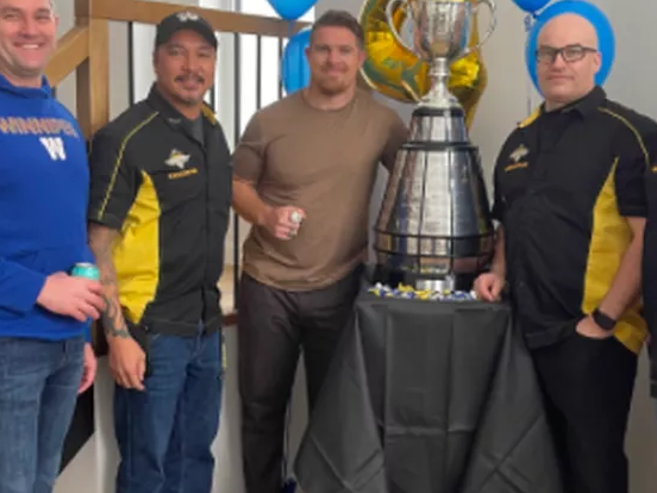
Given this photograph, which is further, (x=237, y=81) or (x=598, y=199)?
(x=237, y=81)

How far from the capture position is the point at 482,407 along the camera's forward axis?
1.94 metres

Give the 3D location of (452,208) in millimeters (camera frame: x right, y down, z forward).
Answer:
(277, -83, 1982)

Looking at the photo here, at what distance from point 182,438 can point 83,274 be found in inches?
25.9

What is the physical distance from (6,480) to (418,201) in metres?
1.01

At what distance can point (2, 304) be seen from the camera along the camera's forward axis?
1591mm

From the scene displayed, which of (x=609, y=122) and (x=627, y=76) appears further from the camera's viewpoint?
(x=627, y=76)

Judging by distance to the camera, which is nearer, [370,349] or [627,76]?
[370,349]

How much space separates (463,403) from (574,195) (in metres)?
0.50

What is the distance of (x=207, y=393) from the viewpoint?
7.23 feet

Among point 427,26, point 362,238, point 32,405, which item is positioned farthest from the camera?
point 362,238

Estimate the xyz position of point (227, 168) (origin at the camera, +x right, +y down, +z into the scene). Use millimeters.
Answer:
(-238, -185, 2133)

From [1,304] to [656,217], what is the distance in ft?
3.91

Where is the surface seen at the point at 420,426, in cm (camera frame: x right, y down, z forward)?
(20, 39, 195)

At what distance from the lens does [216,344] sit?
2.20 m

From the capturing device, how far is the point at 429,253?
1.98 m

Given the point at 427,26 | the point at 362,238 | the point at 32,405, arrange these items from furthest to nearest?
the point at 362,238 > the point at 427,26 > the point at 32,405

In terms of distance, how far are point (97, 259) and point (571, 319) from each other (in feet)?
3.35

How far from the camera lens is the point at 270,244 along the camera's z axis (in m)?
2.35

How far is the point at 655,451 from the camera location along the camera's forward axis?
2462 mm

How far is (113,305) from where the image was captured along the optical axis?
1939mm

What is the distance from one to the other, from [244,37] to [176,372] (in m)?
2.34

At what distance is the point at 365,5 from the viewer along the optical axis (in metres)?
2.41
